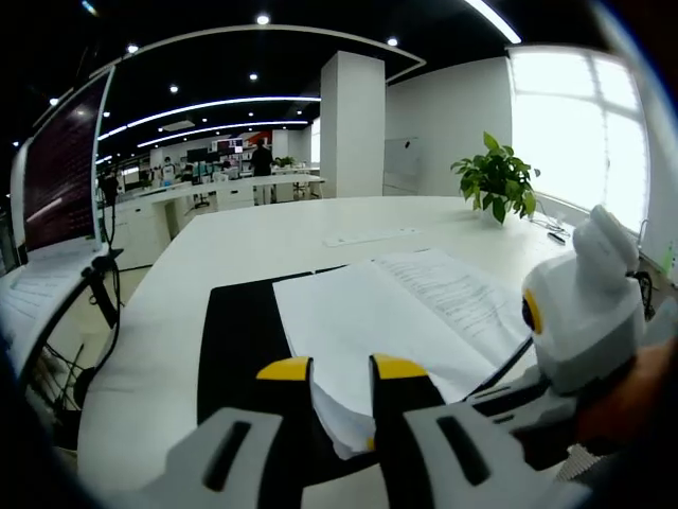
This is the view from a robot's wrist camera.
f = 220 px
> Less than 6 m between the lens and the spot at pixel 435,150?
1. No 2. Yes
2.
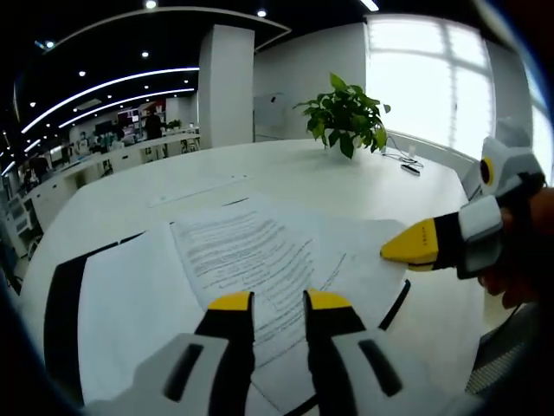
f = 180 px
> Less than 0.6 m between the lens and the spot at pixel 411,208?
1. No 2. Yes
2.
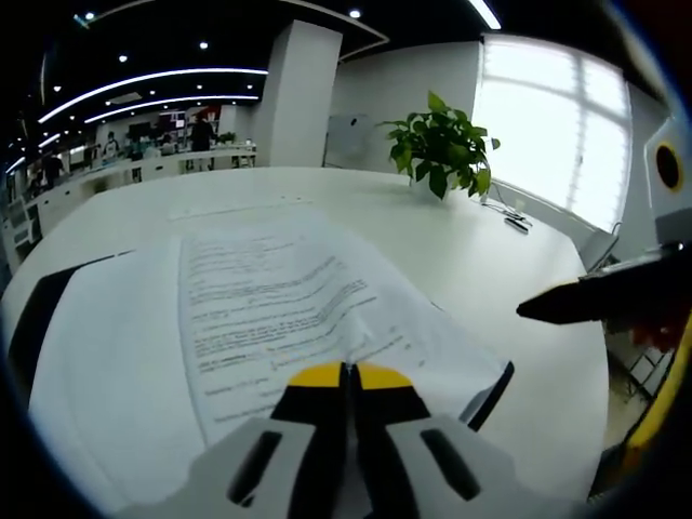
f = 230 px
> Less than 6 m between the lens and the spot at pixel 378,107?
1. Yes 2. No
1.
